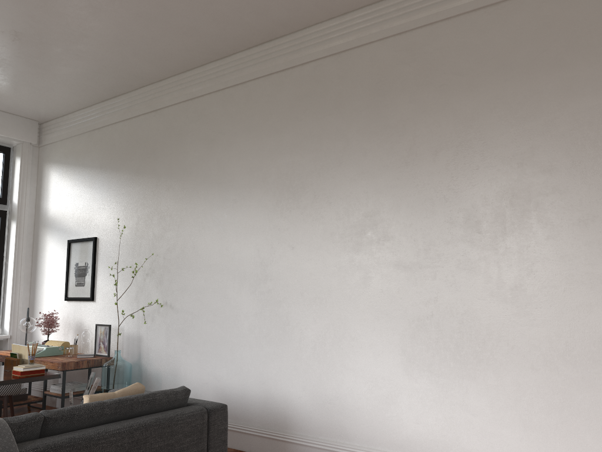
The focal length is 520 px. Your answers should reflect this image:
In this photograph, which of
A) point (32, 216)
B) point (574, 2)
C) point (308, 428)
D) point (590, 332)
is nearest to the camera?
point (590, 332)

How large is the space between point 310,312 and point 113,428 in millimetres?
1993

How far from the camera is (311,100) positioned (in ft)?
16.0

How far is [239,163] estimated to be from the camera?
535 centimetres

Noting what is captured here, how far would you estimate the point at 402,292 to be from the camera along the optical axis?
13.7 feet

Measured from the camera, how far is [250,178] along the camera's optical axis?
5239 mm

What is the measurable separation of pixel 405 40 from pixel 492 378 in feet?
9.09

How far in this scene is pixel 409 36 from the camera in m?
4.35

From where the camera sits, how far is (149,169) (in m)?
6.20

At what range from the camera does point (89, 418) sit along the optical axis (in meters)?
3.18

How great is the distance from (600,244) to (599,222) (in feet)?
0.48

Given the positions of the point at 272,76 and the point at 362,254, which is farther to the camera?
the point at 272,76

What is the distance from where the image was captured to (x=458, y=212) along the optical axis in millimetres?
3959

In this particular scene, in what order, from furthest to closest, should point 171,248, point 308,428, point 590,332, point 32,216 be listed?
point 32,216
point 171,248
point 308,428
point 590,332

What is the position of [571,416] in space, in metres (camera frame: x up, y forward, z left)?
(-1.17, 3.39, -1.76)

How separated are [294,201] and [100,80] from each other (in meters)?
3.08

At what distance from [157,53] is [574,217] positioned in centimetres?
431

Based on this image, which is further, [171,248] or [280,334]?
[171,248]

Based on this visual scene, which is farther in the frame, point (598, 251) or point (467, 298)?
point (467, 298)

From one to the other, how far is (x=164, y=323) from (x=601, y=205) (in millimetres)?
4367

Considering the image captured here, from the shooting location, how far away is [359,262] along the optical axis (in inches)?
174

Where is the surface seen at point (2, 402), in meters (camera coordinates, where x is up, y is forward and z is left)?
(-1.99, 6.29, 3.61)

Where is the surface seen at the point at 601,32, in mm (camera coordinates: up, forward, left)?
(1380, 3507, -2023)
